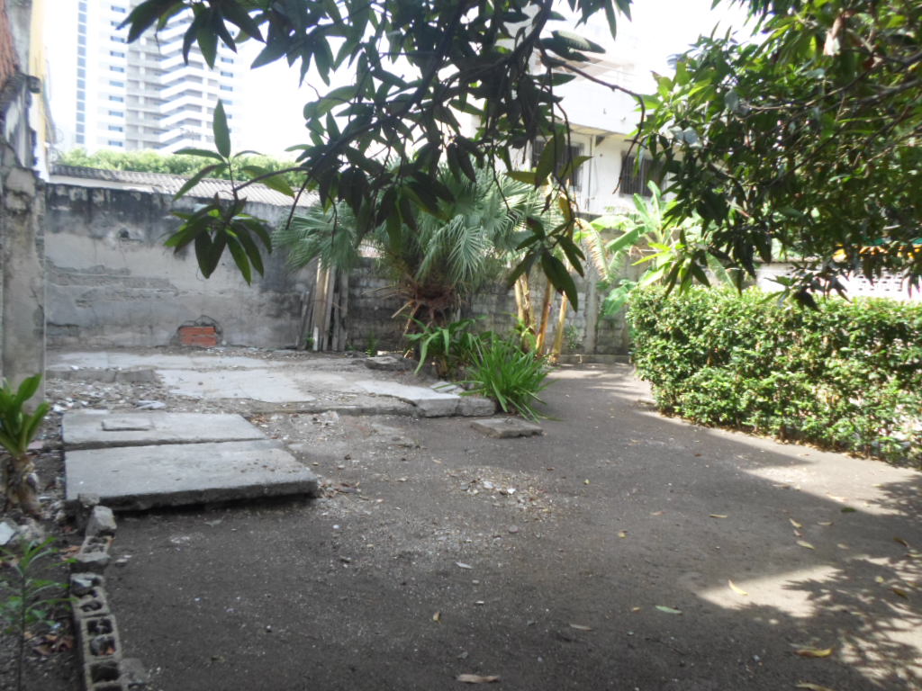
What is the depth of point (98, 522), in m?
4.266
